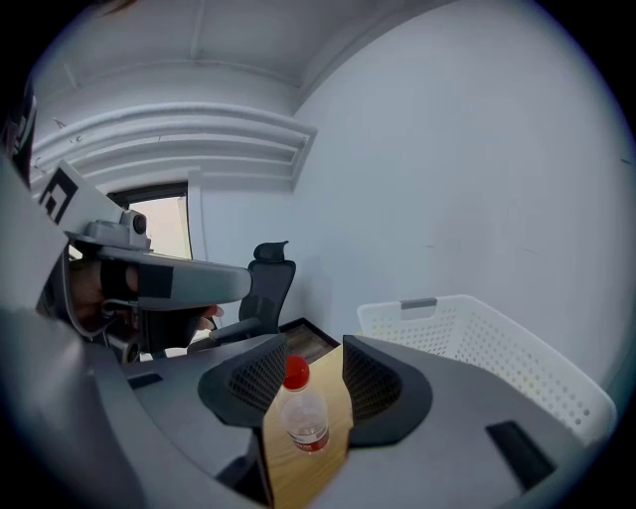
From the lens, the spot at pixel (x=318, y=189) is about 1213 mm away.
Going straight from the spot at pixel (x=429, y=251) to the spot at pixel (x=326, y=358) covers 658 mm.
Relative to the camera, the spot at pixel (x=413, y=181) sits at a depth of 621 mm.
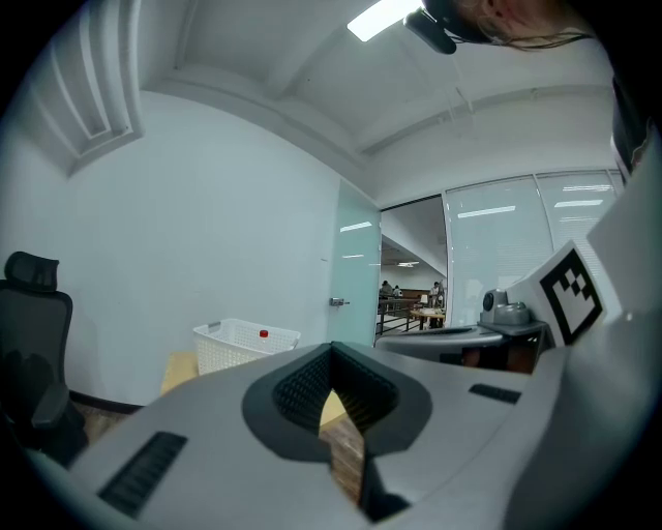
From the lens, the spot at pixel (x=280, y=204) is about 1298 mm away.
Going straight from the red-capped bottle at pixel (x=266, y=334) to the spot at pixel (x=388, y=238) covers 2682 mm.
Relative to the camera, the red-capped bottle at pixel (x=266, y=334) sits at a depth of 543 mm.
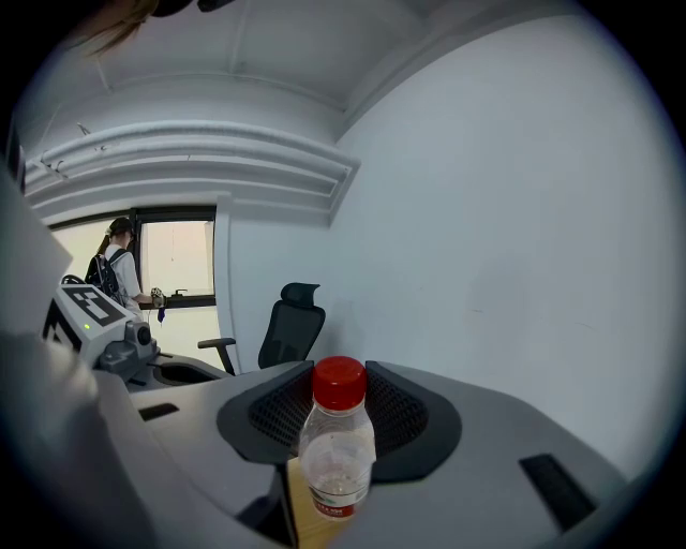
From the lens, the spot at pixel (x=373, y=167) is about 1023 mm away.
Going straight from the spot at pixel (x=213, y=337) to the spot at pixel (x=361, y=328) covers 1406 mm.
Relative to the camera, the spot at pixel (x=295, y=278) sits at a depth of 1475 mm.
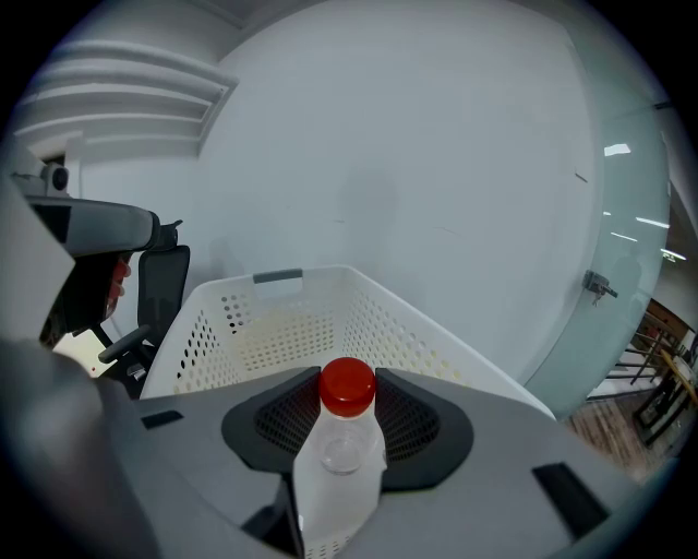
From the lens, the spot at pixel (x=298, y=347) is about 323 mm away.
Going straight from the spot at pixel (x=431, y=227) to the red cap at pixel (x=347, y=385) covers 657 mm.
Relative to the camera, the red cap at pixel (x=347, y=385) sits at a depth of 94 mm.
